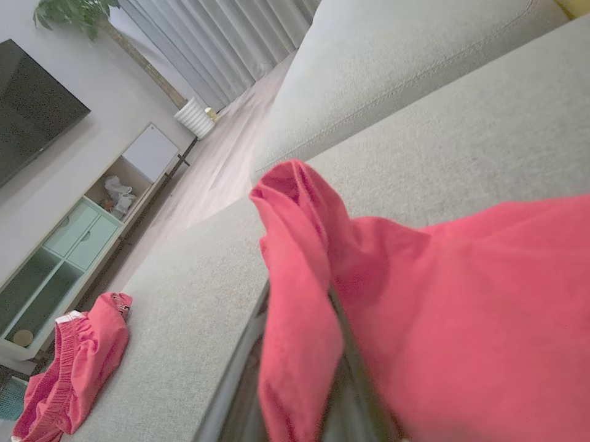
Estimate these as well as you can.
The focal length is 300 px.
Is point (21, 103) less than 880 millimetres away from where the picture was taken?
no
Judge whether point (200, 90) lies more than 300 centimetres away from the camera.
yes
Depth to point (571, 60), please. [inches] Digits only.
8.1
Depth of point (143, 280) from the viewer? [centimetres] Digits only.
47.9
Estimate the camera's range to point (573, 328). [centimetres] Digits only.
8.6
